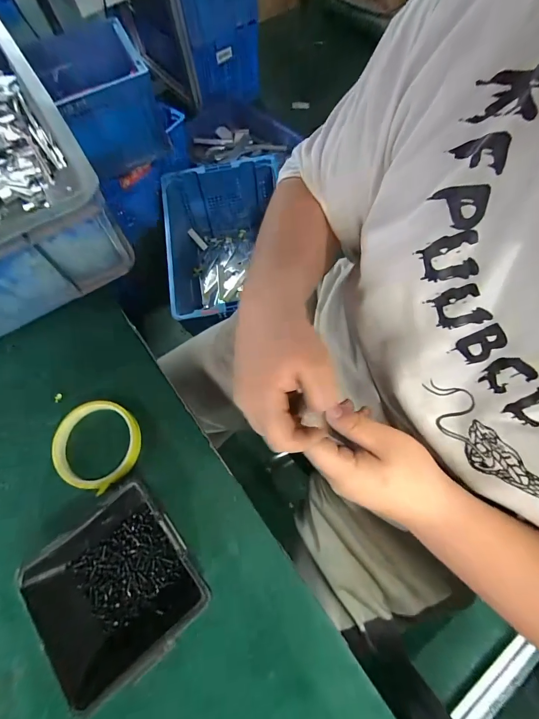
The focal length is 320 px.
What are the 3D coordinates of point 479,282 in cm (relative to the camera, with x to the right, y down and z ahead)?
(13.7, -5.0, 21.1)

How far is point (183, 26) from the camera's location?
5.150 ft

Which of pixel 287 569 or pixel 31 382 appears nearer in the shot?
pixel 287 569

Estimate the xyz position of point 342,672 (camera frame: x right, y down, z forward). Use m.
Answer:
(0.061, 0.262, 0.271)

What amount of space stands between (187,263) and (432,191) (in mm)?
1379

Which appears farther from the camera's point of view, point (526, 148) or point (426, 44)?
point (426, 44)

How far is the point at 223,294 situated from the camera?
1.261 metres

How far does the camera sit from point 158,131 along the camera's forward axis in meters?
1.219

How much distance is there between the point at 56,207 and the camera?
315mm

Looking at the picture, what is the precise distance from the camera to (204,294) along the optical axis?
1.248m

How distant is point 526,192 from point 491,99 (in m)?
0.056

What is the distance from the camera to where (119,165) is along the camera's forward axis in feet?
4.045

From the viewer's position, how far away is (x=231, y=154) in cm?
157.3

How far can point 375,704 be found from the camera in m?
0.268

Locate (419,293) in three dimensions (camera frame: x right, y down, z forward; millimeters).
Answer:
(113, -50, 245)

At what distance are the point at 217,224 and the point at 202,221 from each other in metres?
0.067

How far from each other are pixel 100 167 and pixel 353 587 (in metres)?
1.463

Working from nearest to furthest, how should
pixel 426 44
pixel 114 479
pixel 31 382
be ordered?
pixel 426 44 < pixel 114 479 < pixel 31 382

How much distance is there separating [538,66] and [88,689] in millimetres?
491

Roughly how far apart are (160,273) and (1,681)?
1.306 m

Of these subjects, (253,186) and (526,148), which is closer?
(526,148)

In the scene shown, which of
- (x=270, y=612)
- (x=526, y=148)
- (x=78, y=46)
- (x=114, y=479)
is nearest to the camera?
(x=526, y=148)

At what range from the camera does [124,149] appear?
118.6cm
